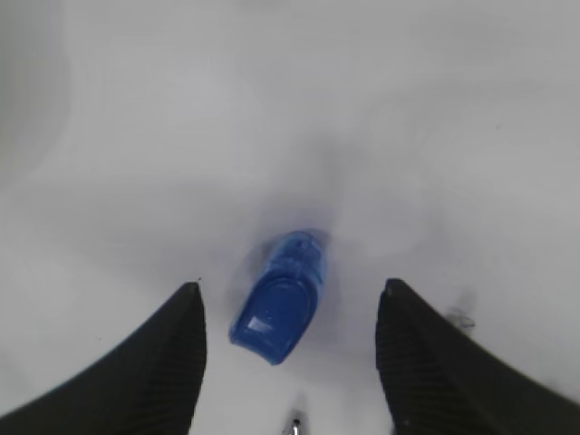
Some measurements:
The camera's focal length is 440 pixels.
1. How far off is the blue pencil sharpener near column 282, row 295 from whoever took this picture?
The depth of the blue pencil sharpener near column 282, row 295 is 0.125 meters.
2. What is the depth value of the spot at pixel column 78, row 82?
As far as I can tell, the spot at pixel column 78, row 82 is 0.154 meters from the camera.
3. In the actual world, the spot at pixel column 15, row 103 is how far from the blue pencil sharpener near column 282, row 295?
The distance separating the spot at pixel column 15, row 103 and the blue pencil sharpener near column 282, row 295 is roughly 0.118 meters.
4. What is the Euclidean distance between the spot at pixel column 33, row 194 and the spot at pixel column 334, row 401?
Between the spot at pixel column 33, row 194 and the spot at pixel column 334, row 401, the distance is 0.136 meters.
